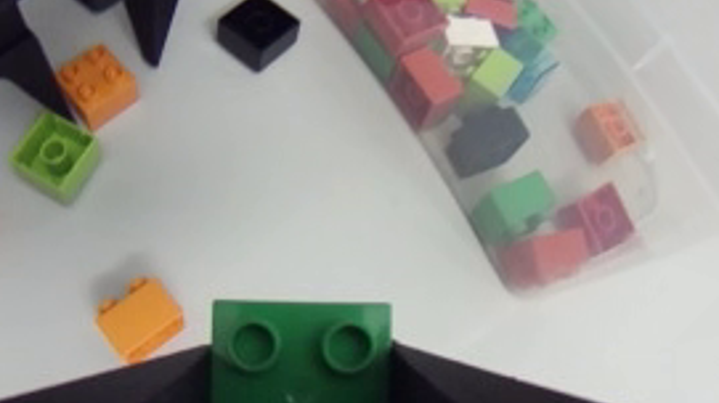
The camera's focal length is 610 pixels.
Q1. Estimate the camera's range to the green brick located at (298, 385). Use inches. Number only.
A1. 4.0

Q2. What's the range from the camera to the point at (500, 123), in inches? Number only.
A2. 9.6

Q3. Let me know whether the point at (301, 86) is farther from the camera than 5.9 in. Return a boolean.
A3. true

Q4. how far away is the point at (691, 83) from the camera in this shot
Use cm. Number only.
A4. 13.8

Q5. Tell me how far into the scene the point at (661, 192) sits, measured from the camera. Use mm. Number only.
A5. 176

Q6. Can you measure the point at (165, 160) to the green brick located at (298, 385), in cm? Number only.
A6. 20.8

